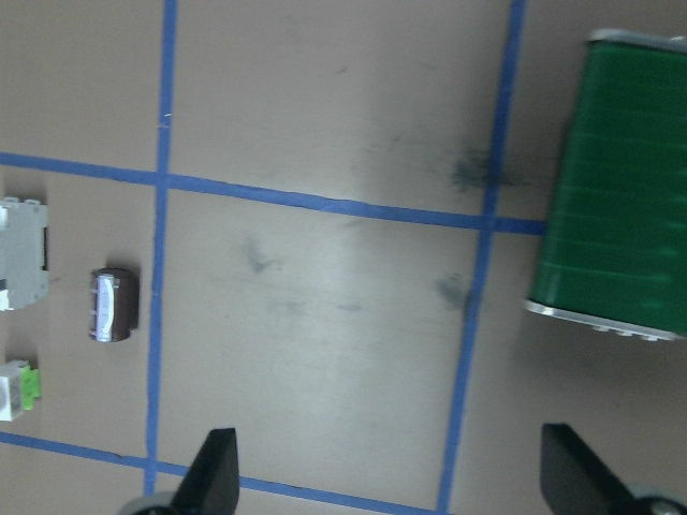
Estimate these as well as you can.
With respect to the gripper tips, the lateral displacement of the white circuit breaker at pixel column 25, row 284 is 26.3 cm left.
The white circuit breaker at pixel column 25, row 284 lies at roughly 38.6 cm from the camera.
